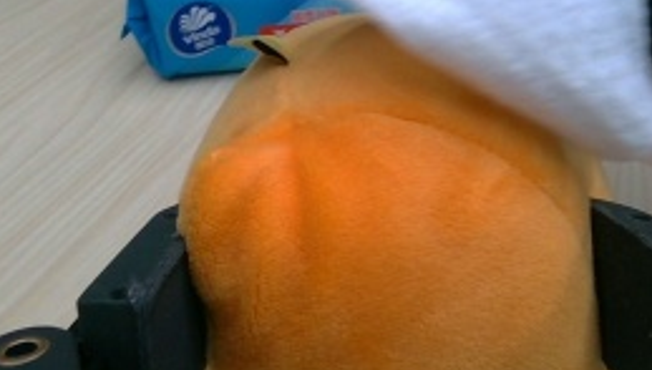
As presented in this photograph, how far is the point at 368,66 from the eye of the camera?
0.285ft

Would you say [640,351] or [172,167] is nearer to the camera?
[640,351]

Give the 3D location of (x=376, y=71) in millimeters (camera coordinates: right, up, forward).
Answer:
(8, 18, 86)

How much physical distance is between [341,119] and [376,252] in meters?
0.020

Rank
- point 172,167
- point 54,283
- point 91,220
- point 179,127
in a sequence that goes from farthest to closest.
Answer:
point 179,127 → point 172,167 → point 91,220 → point 54,283

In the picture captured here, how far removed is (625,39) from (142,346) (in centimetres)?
8.4

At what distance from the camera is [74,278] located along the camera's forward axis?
222 millimetres

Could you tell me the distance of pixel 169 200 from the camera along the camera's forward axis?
9.82 inches

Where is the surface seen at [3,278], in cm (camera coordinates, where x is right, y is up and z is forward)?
(-13.0, -3.8, 22.5)

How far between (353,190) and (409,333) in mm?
21

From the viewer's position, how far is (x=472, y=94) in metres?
0.084

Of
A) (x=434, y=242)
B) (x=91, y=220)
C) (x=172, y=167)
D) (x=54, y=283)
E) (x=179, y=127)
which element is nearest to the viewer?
(x=434, y=242)

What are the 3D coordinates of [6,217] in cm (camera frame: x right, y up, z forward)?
(-14.4, -1.5, 25.1)

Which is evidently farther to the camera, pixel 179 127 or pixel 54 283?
pixel 179 127

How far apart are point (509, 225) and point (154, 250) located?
5.2cm

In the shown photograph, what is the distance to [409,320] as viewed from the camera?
74 millimetres

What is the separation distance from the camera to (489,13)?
0.085 m

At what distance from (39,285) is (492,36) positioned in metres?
0.205

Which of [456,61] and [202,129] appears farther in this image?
[202,129]

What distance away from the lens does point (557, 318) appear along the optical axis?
77 millimetres

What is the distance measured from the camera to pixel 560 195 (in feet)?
0.272

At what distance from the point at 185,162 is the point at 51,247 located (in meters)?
0.069

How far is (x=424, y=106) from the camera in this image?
0.082 m
